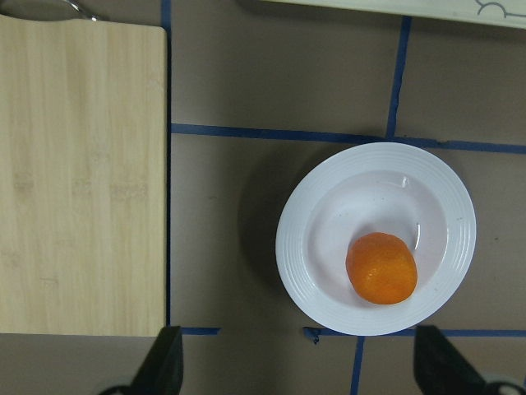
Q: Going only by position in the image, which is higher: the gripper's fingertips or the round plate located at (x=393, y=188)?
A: The round plate located at (x=393, y=188).
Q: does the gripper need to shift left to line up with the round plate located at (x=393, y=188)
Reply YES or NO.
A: NO.
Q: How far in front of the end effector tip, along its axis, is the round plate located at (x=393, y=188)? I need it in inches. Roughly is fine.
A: Around 11 inches.
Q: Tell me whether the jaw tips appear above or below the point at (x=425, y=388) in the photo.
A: Above.
